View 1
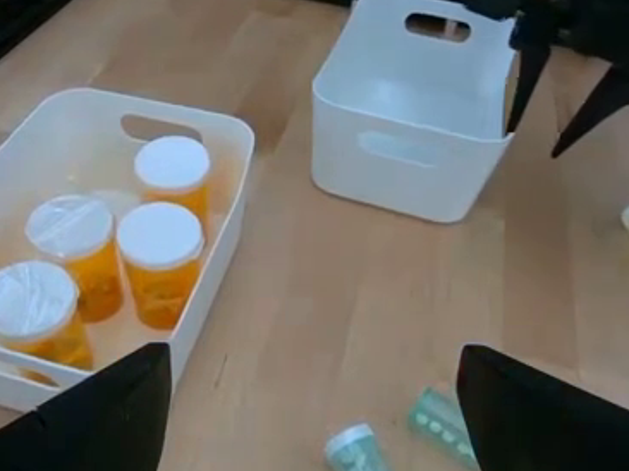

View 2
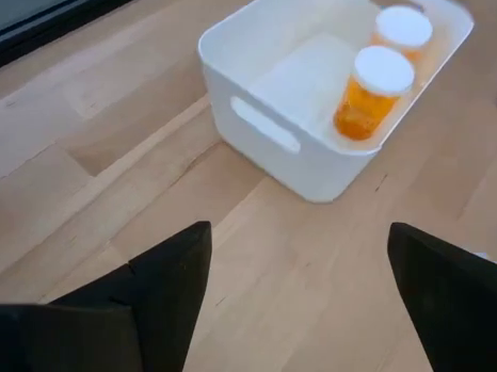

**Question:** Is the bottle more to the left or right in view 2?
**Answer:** Right

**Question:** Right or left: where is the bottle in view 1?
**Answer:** Left

